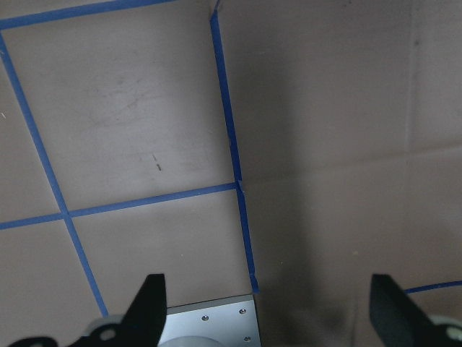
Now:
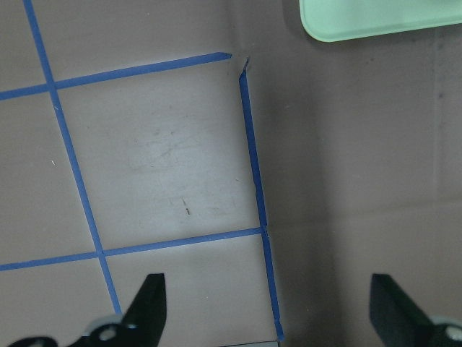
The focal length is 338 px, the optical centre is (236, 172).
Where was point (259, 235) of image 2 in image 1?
[234, 190]
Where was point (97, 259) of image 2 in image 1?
[62, 220]
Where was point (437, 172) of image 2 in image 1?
[410, 122]
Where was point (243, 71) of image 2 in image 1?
[214, 12]
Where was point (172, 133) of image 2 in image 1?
[138, 81]
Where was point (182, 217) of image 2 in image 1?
[152, 174]
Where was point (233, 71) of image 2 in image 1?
[203, 11]
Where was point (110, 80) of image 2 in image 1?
[64, 20]
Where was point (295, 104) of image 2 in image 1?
[270, 50]
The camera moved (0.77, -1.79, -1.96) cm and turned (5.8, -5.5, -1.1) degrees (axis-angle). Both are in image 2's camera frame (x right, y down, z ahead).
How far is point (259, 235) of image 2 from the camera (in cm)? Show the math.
Match in image 1: (234, 190)
Lens distortion: small
Corrected for the turn = (234, 190) rotated by (-5.8, 5.5, 1.1) degrees = (266, 225)
Parallax in y = 225 - 235 = -10 px
Pixels from centre = 225 - 172 = 53 px
Depth = (focal length * move down - pixels from centre * move ahead) / parallax = (338 * (-1.79) - 53 * (-1.96)) / (-10) = (-605.02 - (-103.88)) / (-10) = -501.14 / (-10) = 50.1 cm
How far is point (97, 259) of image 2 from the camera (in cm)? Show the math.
Match in image 1: (62, 220)
Lens distortion: small
Corrected for the turn = (62, 220) rotated by (-5.8, 5.5, 1.1) degrees = (97, 250)
Parallax in y = 250 - 259 = -9 px, too small to triangulate
Depth by eye ~ 51.2 cm
